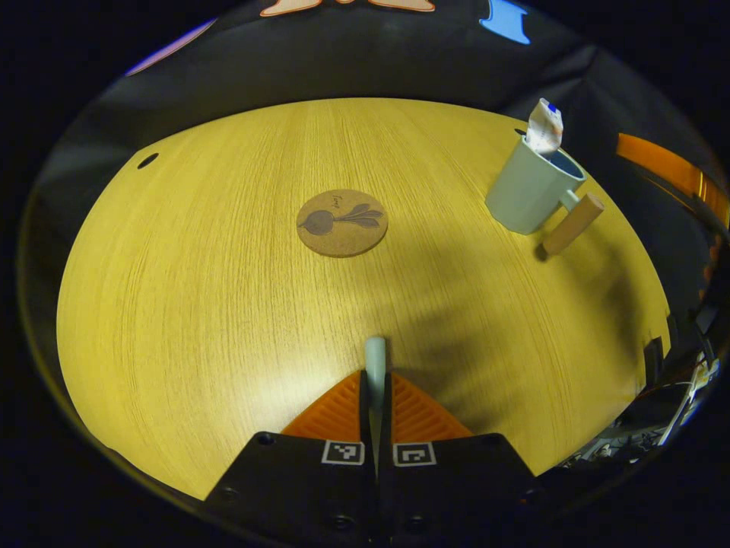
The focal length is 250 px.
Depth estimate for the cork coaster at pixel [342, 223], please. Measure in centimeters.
20.5 cm.
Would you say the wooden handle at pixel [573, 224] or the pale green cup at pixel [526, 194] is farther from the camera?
The pale green cup.
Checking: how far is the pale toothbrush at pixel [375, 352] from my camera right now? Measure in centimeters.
14.5 cm.
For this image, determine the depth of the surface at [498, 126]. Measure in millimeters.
420 mm.
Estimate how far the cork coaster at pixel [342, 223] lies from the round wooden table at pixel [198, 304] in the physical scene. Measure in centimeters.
14.7 cm.
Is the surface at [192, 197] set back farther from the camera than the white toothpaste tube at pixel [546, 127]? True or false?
True.
